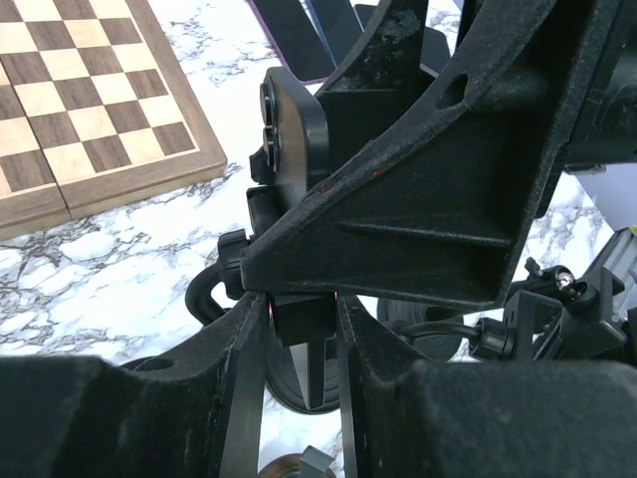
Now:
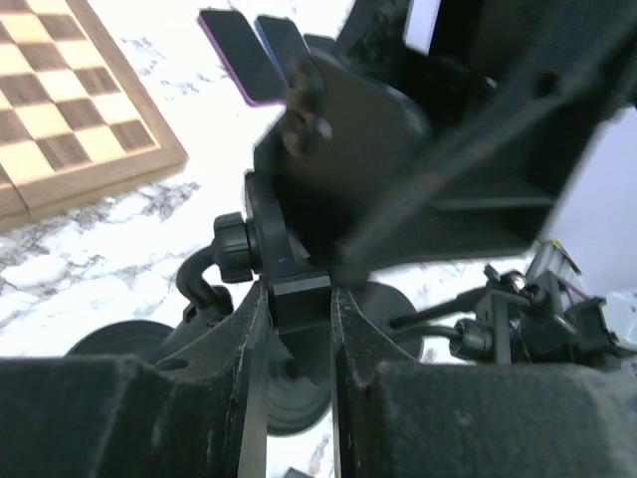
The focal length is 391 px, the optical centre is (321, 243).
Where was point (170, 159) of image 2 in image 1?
[208, 163]
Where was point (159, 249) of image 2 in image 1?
[192, 248]
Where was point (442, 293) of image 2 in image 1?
hidden
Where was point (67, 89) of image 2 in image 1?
[117, 91]
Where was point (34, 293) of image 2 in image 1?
[74, 285]
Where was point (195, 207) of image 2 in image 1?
[230, 208]
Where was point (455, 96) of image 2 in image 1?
hidden
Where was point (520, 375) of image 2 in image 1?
on the gripper
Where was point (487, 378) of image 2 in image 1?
on the gripper
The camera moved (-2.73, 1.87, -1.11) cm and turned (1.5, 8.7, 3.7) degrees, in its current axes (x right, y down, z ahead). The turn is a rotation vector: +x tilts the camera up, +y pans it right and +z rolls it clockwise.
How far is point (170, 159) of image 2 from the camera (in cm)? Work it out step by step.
Match in image 1: (208, 163)
Lens distortion: small
Corrected for the turn = (208, 163) rotated by (-1.5, -8.7, -3.7) degrees = (136, 179)
Parallax in x = 136 - 170 = -34 px
Pixels from centre = 136 - 321 = -185 px
Depth = (focal length · move right - pixels from centre · move ahead) / parallax = (391 · (-2.73) - (-185) · (-1.11)) / (-34) = (-1067.43 - 205.35) / (-34) = -1272.78 / (-34) = 37.4 cm
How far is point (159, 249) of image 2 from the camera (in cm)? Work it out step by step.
Match in image 1: (192, 248)
Lens distortion: small
Corrected for the turn = (192, 248) rotated by (-1.5, -8.7, -3.7) degrees = (123, 270)
Parallax in x = 123 - 159 = -36 px
Pixels from centre = 123 - 321 = -198 px
Depth = (focal length · move right - pixels from centre · move ahead) / parallax = (391 · (-2.73) - (-198) · (-1.11)) / (-36) = (-1067.43 - 219.78) / (-36) = -1287.21 / (-36) = 35.8 cm
